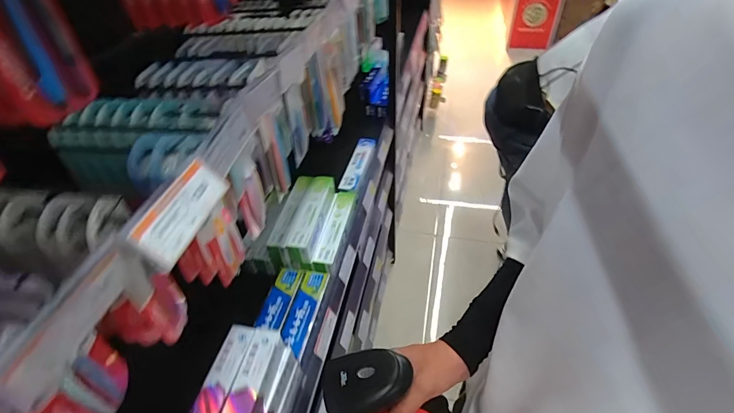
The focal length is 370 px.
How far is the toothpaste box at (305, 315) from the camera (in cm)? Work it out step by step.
Edge pixels: (325, 273), (295, 357)
Physical span ≈ 17.5 cm
Apparent span = √((325 − 295)² + (357 − 273)²) = 89 px
Distance = focal length × physical span / apparent span = 370 × 17.5 / 89 = 72.8 cm
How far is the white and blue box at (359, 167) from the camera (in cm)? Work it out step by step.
Edge pixels: (370, 138), (346, 191)
Physical span ≈ 15.9 cm
Apparent span = √((370 − 346)² + (191 − 138)²) = 58 px
Distance = focal length × physical span / apparent span = 370 × 15.9 / 58 = 101.4 cm
